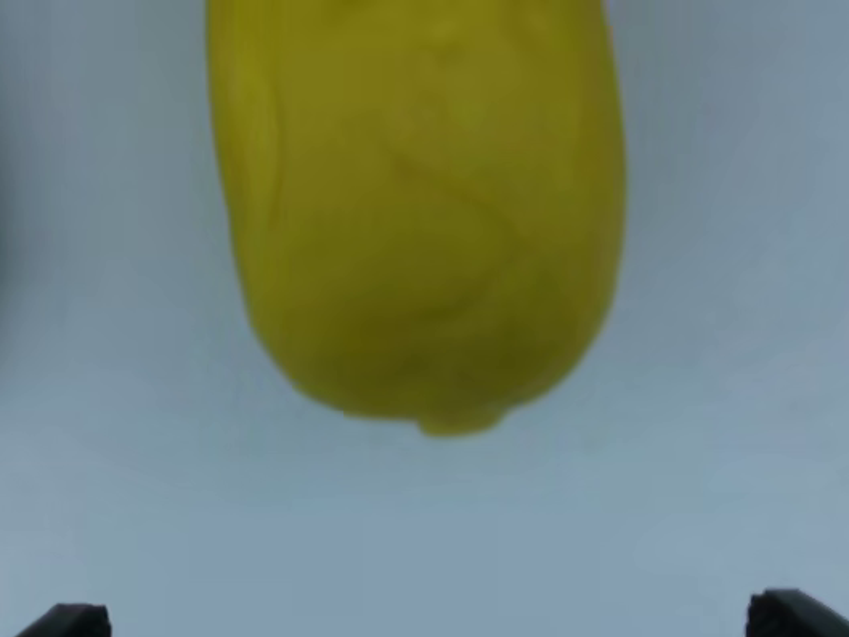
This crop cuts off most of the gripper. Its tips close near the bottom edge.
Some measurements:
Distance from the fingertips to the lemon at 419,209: 2 inches.
